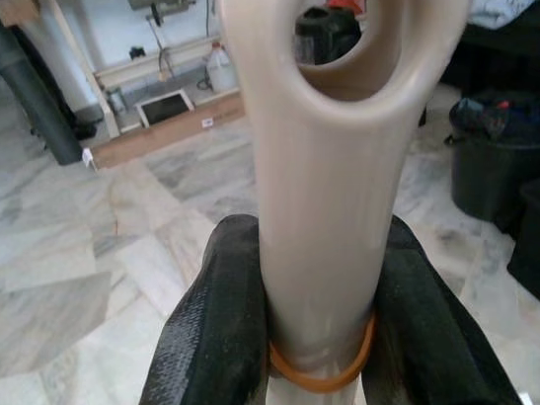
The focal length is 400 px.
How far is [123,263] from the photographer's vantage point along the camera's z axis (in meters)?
1.212

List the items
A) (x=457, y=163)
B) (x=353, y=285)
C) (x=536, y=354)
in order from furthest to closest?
(x=457, y=163) > (x=536, y=354) > (x=353, y=285)

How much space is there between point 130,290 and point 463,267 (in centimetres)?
88.0

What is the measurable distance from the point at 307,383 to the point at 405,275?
0.095 ft

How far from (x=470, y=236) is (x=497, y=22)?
547mm

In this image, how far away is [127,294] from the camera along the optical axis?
1.112m

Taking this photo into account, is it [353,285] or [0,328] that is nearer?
[353,285]

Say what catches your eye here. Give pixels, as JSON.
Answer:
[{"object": "handle", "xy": [324, 218]}]

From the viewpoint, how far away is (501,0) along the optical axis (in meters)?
0.979

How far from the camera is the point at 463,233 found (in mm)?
1059

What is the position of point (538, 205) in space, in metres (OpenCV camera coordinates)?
(0.545, 0.007, 0.800)

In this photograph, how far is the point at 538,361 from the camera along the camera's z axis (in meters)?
0.799

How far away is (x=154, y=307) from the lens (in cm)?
106.2

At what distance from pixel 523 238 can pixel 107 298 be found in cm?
105.2

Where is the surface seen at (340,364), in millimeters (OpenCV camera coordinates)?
(13, 29, 72)

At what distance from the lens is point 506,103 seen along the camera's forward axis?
3.249 ft

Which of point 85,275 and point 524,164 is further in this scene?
point 85,275

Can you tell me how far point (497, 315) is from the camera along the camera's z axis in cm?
87.6
